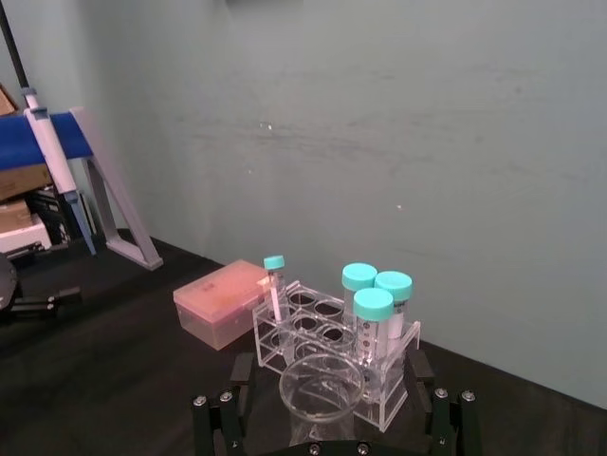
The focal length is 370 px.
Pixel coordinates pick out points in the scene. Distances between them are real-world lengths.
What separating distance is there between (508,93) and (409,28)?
7.54 inches

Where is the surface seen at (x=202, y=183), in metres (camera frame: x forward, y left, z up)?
(1.093, 0.294, 0.131)

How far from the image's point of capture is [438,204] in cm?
67.8

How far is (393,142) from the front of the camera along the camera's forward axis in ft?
2.268

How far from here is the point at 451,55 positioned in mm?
585

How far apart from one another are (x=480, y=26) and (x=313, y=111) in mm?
336

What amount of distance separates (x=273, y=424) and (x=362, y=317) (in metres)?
0.148

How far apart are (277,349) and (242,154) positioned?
2.040ft

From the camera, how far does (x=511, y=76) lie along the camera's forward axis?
54.6 cm

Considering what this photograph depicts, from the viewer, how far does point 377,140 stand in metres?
0.710

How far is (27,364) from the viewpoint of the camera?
1.519 ft

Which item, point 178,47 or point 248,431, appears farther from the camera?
point 178,47

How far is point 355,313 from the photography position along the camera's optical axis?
327mm

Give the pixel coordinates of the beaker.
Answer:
(321, 388)

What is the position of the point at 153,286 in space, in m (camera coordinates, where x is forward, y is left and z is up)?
(0.614, 0.247, -0.095)

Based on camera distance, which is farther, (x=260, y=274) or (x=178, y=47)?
(x=178, y=47)

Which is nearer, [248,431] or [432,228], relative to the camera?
[248,431]

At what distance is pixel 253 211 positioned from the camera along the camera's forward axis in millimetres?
995
